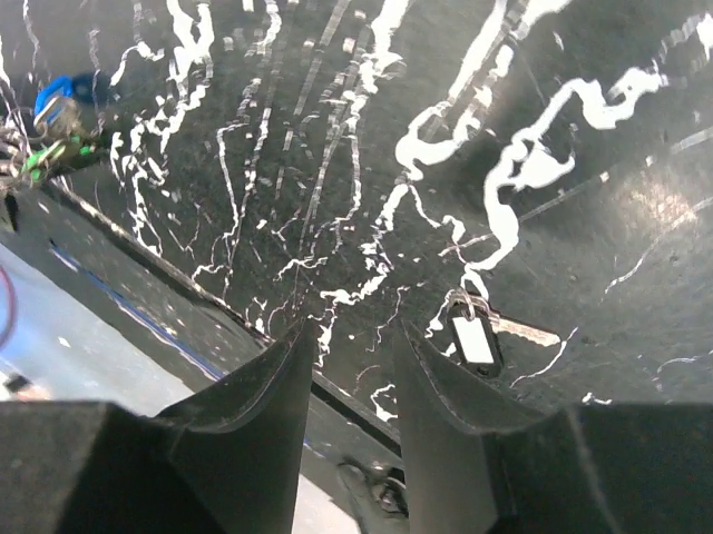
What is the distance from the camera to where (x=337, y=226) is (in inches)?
9.03

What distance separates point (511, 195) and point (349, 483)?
28.3cm

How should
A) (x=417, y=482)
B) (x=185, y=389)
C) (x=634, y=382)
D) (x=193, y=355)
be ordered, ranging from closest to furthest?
(x=417, y=482) → (x=634, y=382) → (x=193, y=355) → (x=185, y=389)

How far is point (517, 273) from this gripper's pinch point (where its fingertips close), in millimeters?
87

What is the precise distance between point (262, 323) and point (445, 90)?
203mm

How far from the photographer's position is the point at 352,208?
21.8 cm

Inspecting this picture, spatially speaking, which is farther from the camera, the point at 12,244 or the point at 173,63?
the point at 12,244

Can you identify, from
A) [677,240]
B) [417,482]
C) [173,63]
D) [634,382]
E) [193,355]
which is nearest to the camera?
[417,482]

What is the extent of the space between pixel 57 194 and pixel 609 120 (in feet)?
1.320

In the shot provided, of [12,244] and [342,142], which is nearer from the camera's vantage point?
[342,142]

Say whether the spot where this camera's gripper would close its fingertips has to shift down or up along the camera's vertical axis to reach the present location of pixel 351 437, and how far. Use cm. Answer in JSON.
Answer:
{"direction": "down", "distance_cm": 11.0}

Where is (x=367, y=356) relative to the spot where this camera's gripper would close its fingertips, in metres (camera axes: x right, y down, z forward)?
(0.008, 0.033, 0.123)

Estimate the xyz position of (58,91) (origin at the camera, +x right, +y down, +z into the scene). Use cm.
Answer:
(-17.7, -10.7, 25.6)

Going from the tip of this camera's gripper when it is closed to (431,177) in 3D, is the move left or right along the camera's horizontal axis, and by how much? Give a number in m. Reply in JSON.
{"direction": "right", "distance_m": 0.034}

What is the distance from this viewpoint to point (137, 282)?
1.221 ft

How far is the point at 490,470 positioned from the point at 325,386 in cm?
28.0

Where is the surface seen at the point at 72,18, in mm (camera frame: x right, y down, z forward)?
(-159, -141, 241)

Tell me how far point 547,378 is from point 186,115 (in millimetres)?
235

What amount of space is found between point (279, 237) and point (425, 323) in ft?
0.317

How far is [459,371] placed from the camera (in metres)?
0.097

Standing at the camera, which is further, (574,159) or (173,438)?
(574,159)

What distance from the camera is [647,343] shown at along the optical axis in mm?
182

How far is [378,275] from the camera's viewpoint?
0.765 ft

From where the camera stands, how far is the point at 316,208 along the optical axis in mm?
230

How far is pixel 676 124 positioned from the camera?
0.139 metres

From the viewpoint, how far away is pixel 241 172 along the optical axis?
24.2 cm

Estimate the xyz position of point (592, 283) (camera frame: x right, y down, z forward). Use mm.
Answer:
(97, 5, 180)
